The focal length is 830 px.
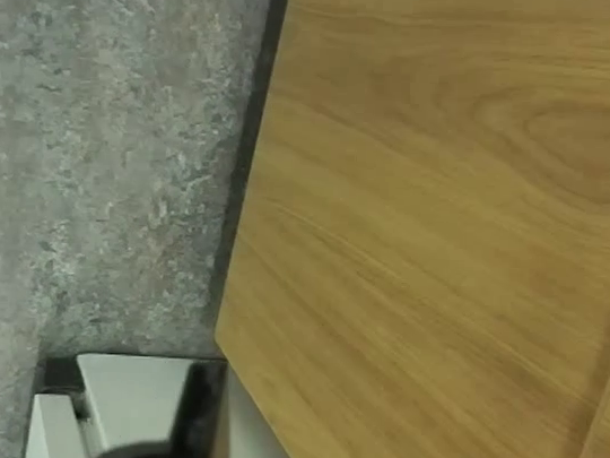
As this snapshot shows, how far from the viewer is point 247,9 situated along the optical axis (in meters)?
0.973

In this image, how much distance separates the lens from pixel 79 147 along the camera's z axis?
0.947 m

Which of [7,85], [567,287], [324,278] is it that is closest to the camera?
[567,287]

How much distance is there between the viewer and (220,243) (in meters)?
1.030

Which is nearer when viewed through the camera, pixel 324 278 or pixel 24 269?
pixel 324 278

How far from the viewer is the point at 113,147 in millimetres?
959

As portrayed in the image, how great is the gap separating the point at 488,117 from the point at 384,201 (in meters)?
0.124

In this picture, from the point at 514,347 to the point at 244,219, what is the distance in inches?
18.70

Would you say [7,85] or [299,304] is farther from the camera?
[7,85]

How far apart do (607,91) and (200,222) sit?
655mm

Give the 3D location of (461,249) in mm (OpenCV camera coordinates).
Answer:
(97, 13, 518)

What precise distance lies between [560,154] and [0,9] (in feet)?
2.167

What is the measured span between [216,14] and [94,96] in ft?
0.550

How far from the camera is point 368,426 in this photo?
585 mm

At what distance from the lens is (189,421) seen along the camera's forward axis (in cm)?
12.9

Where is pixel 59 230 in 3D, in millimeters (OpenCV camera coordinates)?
(-286, 2, 961)

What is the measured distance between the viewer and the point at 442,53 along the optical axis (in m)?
0.576

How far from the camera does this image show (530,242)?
0.461 meters

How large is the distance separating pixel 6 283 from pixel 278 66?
1.327 ft

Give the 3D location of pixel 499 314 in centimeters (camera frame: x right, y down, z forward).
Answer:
(11.1, 4.9, 47.3)

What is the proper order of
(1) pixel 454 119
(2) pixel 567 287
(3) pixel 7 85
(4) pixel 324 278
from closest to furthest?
(2) pixel 567 287 < (1) pixel 454 119 < (4) pixel 324 278 < (3) pixel 7 85

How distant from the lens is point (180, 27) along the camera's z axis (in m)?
0.951
